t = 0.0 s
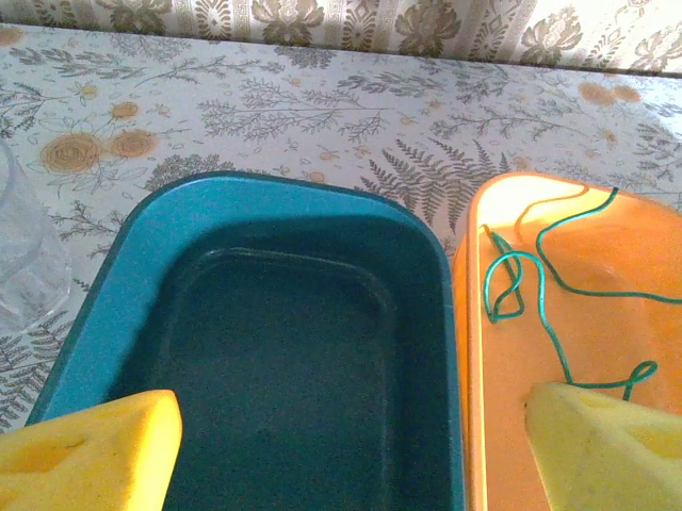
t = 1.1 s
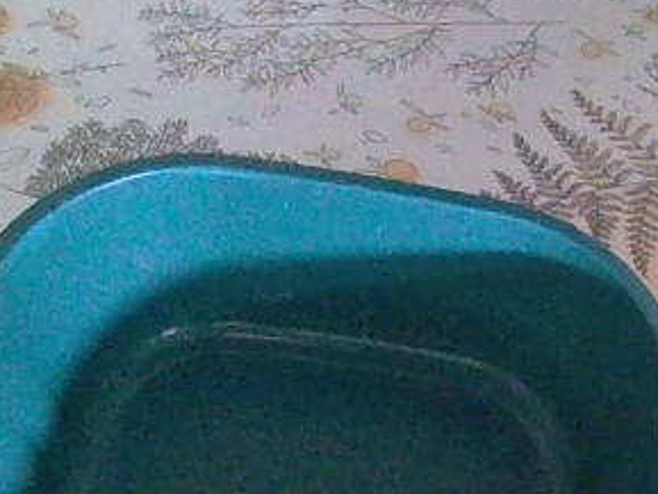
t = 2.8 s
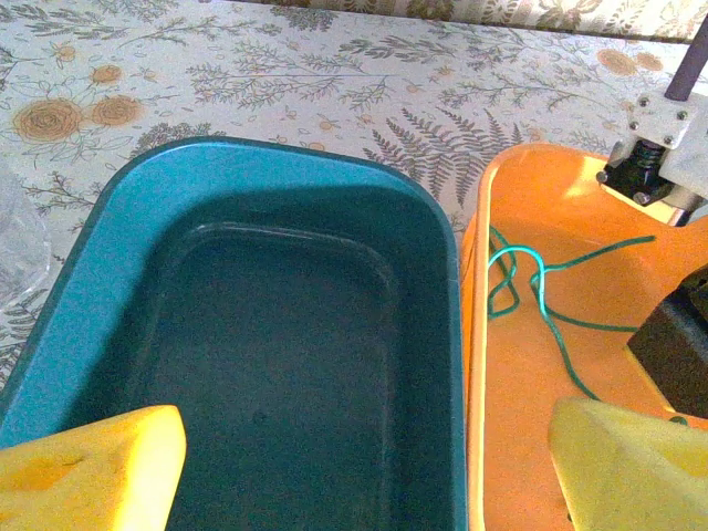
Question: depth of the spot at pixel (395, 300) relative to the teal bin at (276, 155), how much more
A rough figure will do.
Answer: 4 cm

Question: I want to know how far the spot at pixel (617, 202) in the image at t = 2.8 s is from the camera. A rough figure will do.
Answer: 28 cm

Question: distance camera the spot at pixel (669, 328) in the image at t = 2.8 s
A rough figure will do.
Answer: 18 cm

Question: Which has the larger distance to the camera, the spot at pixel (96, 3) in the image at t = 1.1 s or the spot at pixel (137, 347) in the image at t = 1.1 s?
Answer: The spot at pixel (96, 3) in the image at t = 1.1 s

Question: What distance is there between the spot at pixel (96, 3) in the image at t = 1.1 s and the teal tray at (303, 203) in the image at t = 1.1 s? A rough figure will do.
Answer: 18 cm

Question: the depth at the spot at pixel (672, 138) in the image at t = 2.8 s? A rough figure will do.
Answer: 16 cm

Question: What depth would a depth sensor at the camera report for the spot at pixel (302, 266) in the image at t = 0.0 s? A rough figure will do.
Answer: 27 cm

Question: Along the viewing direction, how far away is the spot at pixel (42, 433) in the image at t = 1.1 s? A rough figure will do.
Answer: 23 cm

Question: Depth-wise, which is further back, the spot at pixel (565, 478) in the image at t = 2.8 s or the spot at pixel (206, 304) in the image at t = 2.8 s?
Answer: The spot at pixel (206, 304) in the image at t = 2.8 s

